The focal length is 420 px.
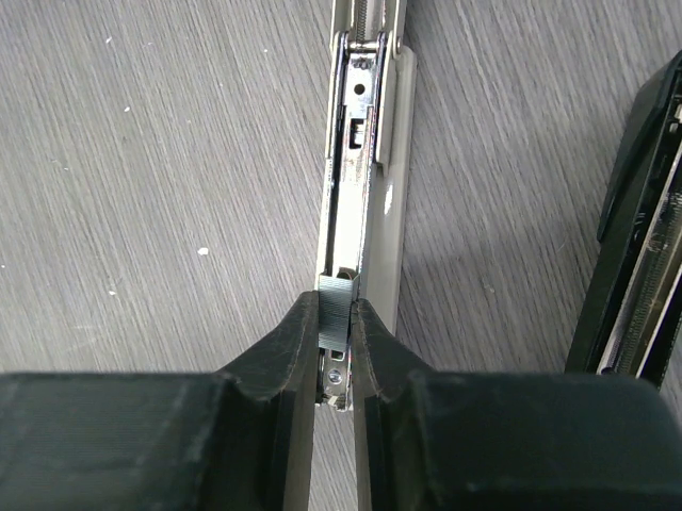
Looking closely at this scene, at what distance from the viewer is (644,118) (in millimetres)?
131

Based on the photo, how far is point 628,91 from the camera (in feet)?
0.483

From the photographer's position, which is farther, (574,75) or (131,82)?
(131,82)

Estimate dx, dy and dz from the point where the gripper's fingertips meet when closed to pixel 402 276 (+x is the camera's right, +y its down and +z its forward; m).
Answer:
(0.028, -0.009, 0.028)

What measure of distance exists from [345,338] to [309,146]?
87 millimetres

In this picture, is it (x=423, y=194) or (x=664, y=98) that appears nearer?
(x=664, y=98)

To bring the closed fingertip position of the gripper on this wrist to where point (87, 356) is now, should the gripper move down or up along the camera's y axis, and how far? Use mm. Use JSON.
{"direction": "down", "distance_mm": 38}

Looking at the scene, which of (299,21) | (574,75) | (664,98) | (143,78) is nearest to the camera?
(664,98)

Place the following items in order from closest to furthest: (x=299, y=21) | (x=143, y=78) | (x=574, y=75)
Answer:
(x=574, y=75) → (x=299, y=21) → (x=143, y=78)

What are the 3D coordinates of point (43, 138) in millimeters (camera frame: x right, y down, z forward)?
(-161, -62, 221)

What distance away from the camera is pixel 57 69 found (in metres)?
0.214

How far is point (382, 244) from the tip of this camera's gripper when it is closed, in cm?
3.6

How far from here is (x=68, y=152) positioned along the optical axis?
0.218 metres

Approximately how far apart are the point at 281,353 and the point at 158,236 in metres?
0.145

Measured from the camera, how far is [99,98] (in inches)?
8.21

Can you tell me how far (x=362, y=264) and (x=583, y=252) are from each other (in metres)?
0.084

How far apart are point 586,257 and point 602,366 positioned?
0.042 meters

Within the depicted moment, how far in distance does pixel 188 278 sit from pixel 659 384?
195mm

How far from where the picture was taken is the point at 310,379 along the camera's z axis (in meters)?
0.104

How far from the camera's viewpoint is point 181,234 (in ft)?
0.671

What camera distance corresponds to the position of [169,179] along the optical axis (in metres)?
0.203

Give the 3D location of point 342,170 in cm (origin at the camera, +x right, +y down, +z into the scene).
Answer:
(0.0, -3.2, 16.0)

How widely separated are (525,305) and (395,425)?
0.451 feet

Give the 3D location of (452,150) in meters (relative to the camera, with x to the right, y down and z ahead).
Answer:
(0.044, -0.042, 0.166)

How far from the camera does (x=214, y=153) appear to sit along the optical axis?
0.194 metres

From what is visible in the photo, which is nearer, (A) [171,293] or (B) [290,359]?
(B) [290,359]

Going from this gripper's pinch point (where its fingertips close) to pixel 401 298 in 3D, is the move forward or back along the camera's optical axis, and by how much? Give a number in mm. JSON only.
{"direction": "forward", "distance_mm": 29}
